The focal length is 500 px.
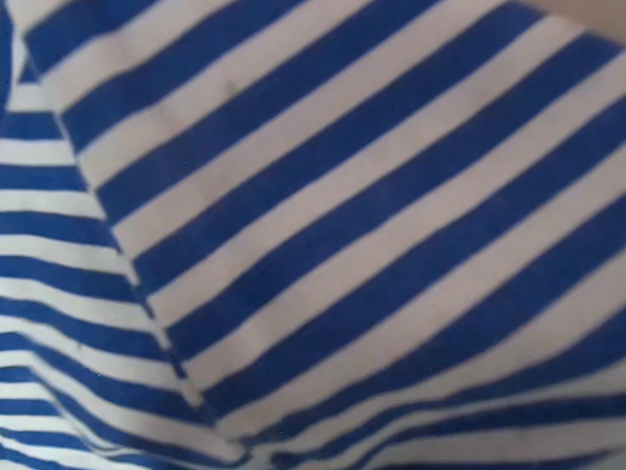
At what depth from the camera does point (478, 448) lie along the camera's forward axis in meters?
0.093

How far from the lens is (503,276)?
8.9 centimetres

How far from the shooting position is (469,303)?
9.1cm

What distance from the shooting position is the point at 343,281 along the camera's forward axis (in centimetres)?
9.6

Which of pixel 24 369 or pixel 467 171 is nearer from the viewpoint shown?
pixel 467 171

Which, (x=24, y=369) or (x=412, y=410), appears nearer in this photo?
(x=412, y=410)

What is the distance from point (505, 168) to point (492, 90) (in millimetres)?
12

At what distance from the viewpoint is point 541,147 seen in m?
0.087

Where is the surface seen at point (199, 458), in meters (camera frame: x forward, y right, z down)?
(0.107, -0.026, 0.047)

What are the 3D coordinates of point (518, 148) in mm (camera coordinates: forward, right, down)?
(88, 32, -13)

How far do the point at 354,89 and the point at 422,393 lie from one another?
0.173 feet

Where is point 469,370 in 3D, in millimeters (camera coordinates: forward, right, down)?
(92, 26, 22)

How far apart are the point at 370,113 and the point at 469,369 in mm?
45

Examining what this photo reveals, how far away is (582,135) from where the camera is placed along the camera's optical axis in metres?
0.086

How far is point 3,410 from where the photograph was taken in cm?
12.4

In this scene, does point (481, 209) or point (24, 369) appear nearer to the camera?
point (481, 209)

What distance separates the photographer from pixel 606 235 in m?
0.085

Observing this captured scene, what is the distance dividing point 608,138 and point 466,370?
1.58 inches

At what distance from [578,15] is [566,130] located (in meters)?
0.015

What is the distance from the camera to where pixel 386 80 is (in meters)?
0.091

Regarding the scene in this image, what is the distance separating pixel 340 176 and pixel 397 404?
0.041 m
